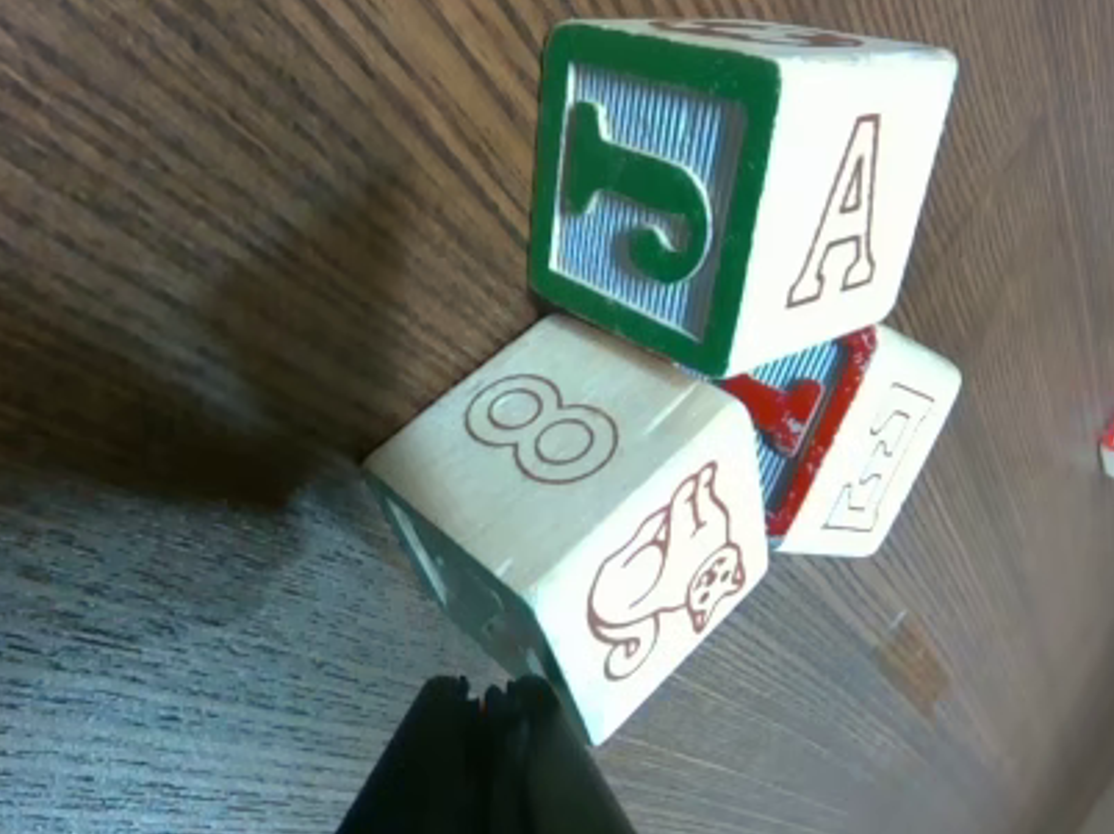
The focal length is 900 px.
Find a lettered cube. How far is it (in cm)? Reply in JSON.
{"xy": [735, 134], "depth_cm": 7.8}
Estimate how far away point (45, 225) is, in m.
0.071
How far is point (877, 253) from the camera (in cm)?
9.4
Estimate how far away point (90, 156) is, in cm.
7.1
